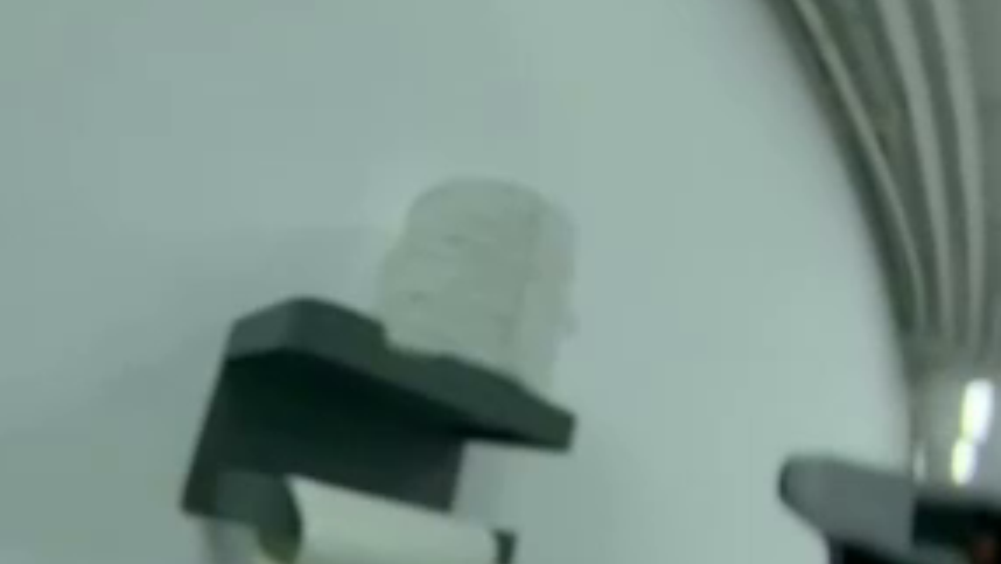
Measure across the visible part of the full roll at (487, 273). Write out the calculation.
Physical size ≈ 9.3 cm
Edge pixels: (396, 244), (570, 300)
Size in the image = √((570 - 396)² + (300 - 244)²) = 183 px
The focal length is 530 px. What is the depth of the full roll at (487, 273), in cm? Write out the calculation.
Depth = focal length · physical size / size in the image = 530 · 9.3 / 183 = 26.9 cm
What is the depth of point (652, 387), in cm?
49.0
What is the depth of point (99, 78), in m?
0.223
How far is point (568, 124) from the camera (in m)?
0.440
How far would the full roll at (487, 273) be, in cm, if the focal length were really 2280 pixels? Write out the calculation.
Depth = focal length · physical size / size in the image = 2280 · 9.3 / 183 = 115.9 cm
